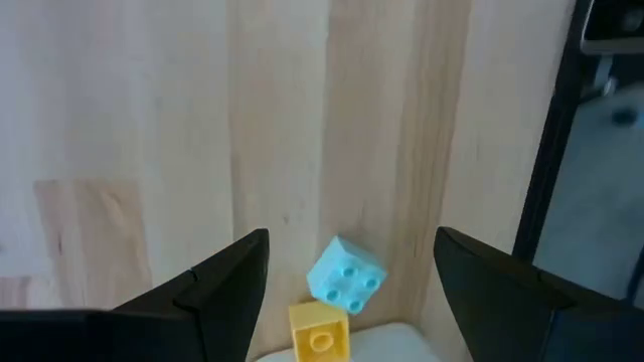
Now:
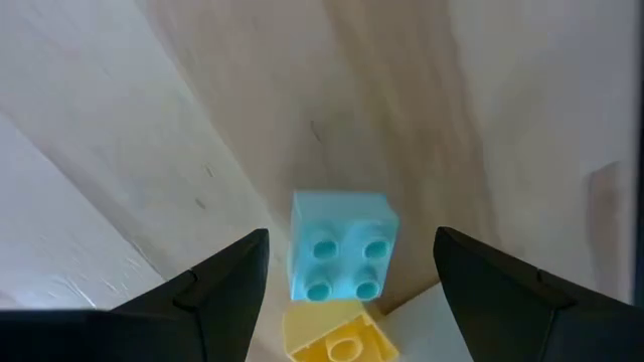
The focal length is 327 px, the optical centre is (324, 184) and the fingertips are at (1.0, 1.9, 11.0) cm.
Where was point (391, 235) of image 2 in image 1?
[385, 278]
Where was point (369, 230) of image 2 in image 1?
[376, 271]
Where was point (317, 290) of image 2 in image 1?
[332, 293]
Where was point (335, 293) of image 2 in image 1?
[340, 299]
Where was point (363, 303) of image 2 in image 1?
[348, 314]
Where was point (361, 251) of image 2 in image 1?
[364, 282]
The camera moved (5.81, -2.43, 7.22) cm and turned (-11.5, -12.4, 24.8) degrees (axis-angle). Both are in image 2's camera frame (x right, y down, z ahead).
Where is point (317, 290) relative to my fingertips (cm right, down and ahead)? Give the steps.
In image 1: (332, 293)
Lens distortion: small
With the camera's turn undone = (332, 293) rotated by (11.5, 12.4, -24.8) degrees = (432, 200)
Disparity in x = 432 - 317 = 115 px
Pixels from centre = 432 - 324 = 108 px
Depth = (focal length * move right - pixels from centre * move ahead) / disparity = (327 * 5.81 - 108 * 7.22) / 115 = (1899.87 - 779.76) / 115 = 1120.11 / 115 = 9.7 cm
Right of the camera = (x - centre x) * depth / focal length = (317 - 324) * 9.7 / 327 = -0.2 cm
Down from the camera = (y - centre y) * depth / focal length = (290 - 184) * 9.7 / 327 = 3.1 cm
From the fingertips = (right, down, depth) - fingertips = (-0.2, 3.1, 9.7) - (1.0, 1.9, 11.0) = (-1.2, 1.2, -1.3) cm
Between the fingers? yes
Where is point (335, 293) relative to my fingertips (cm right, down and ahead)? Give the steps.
In image 1: (340, 299)
Lens distortion: small
With the camera's turn undone = (340, 299) rotated by (11.5, 12.4, -24.8) degrees = (442, 202)
Disparity in x = 442 - 335 = 107 px
Pixels from centre = 442 - 324 = 118 px
Depth = (focal length * move right - pixels from centre * move ahead) / disparity = (327 * 5.81 - 118 * 7.22) / 107 = (1899.87 - 851.96) / 107 = 1047.91 / 107 = 9.8 cm
Right of the camera = (x - centre x) * depth / focal length = (335 - 324) * 9.8 / 327 = 0.3 cm
Down from the camera = (y - centre y) * depth / focal length = (293 - 184) * 9.8 / 327 = 3.3 cm
From the fingertips = (right, down, depth) - fingertips = (0.3, 3.3, 9.8) - (1.0, 1.9, 11.0) = (-0.7, 1.4, -1.2) cm
Between the fingers? yes
